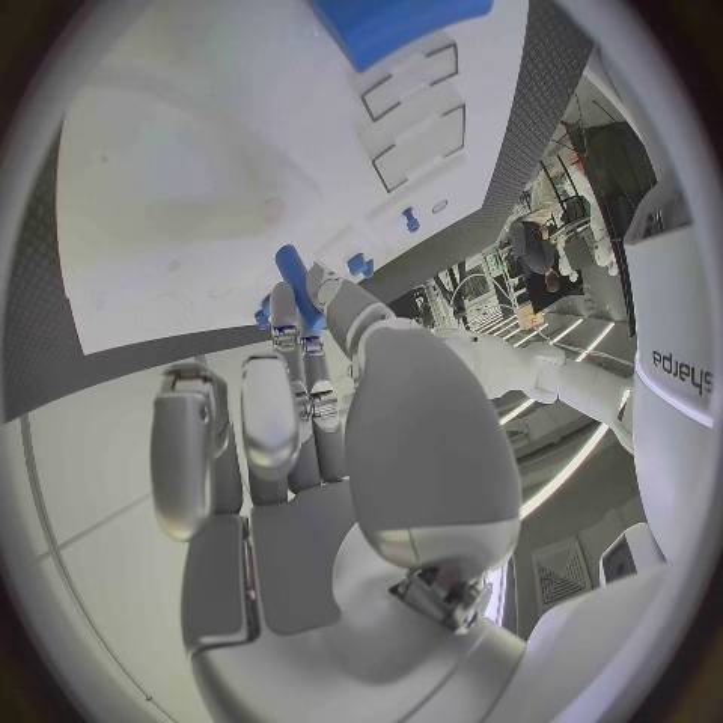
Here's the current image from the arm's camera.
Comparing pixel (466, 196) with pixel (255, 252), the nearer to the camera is pixel (255, 252).
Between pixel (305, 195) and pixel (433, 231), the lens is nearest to pixel (305, 195).
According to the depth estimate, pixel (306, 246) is 19.2 cm from the camera.
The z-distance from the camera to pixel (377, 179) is 14.6 cm.
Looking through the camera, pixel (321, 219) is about 16.4 cm away.
